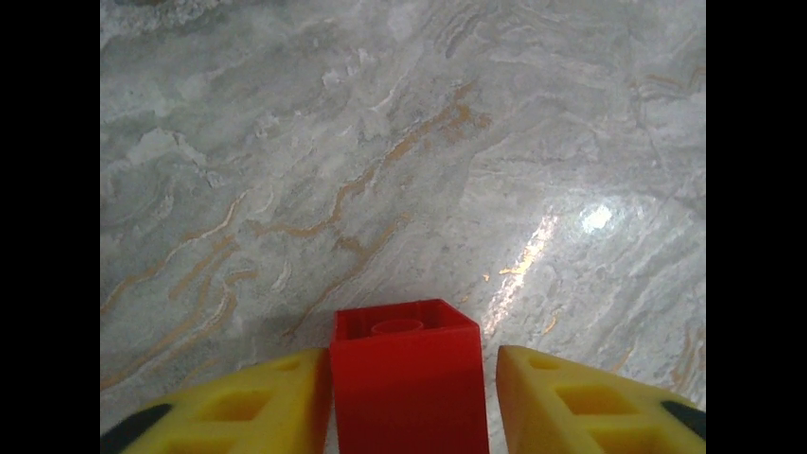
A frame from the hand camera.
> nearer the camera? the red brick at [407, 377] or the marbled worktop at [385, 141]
The red brick.
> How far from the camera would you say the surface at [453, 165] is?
11.1 cm.
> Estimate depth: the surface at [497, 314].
11.3 cm.
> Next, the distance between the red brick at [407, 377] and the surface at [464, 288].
4.2 cm.
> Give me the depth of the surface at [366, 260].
10.6 cm.
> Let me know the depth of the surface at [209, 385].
7.0 cm.
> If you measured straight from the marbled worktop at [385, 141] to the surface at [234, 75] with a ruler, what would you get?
4.5 cm.
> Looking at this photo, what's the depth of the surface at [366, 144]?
10.7 cm.
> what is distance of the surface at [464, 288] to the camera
11.1 cm.
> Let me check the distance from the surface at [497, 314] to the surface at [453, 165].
4.7 cm.
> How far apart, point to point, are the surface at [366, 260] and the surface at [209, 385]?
4.9 cm.
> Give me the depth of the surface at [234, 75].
10.1 cm.
